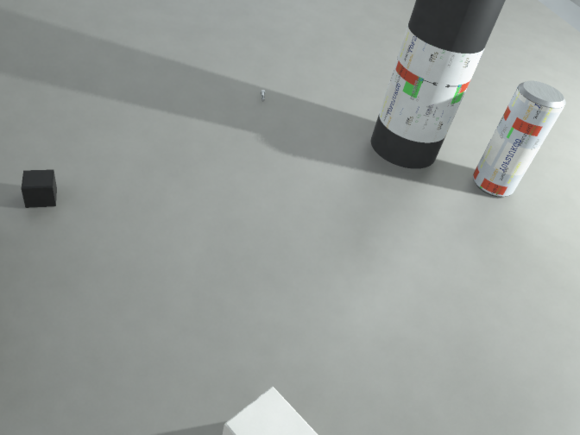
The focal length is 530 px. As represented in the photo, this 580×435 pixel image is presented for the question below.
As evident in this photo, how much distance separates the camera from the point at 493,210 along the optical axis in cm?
62.1

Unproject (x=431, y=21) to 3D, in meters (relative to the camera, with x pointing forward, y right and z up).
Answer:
(0.542, 0.147, 0.203)

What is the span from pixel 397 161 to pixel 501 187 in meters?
0.13

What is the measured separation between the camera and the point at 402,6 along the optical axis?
42.43 inches

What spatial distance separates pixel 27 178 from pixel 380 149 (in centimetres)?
39.6

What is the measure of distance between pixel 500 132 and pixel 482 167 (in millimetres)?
51

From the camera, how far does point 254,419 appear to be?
1.124 feet

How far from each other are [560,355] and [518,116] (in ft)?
0.84

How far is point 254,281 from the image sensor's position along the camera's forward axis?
1.577 feet

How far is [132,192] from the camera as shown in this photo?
0.54 m

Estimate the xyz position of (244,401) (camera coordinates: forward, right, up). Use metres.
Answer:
(0.395, -0.034, -0.138)

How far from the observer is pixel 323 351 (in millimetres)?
438

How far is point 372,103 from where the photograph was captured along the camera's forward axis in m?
0.76

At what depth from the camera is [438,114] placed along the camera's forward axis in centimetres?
60.3

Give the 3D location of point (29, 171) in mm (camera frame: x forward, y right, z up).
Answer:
(499, -243, 43)

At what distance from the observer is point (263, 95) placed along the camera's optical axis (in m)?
0.71
